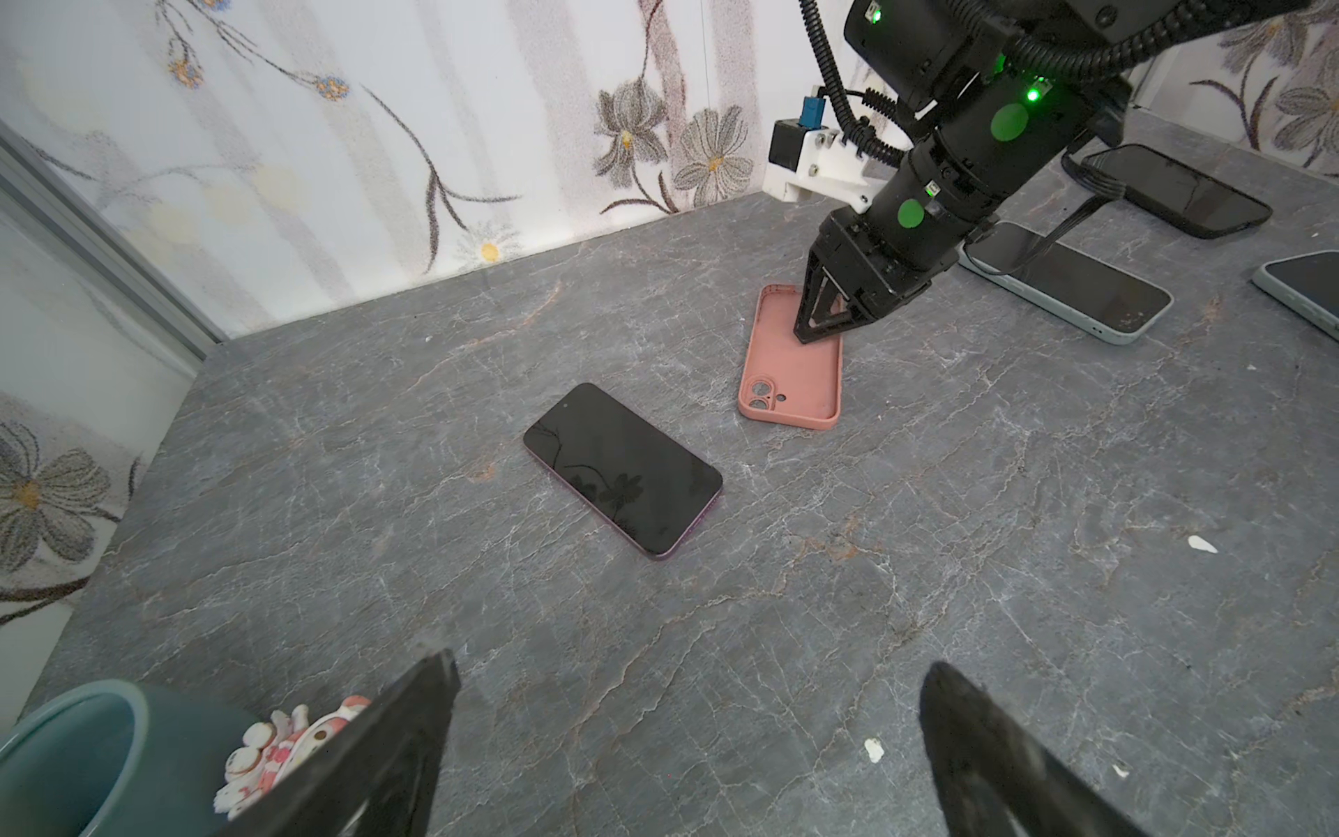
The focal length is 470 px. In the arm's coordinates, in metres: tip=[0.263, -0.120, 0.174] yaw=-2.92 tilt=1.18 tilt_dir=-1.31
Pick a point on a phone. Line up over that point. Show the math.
Phone: pixel (622, 472)
Where the gripper would land: (715, 775)
Offset right in the image ~ -0.056 m
Offset up in the image ~ 0.160 m
Image right, in the arm's axes = (cos(yaw), sin(yaw)) = (cos(-2.92), sin(-2.92)) = (-0.976, -0.220)
Image up, in the arm's axes = (-sin(yaw), cos(yaw)) = (0.220, -0.976)
Move = offset right * image right + offset up * image up = -0.056 * (-0.976, -0.220) + 0.160 * (0.220, -0.976) = (0.090, -0.144) m
New position = tip + move = (0.263, -0.120) + (0.090, -0.144) = (0.353, -0.264) m
Distance to move = sqrt(0.090**2 + (-0.144)**2) = 0.170 m
Already lined up (within 0.02 m)? 0.170 >= 0.02, so no
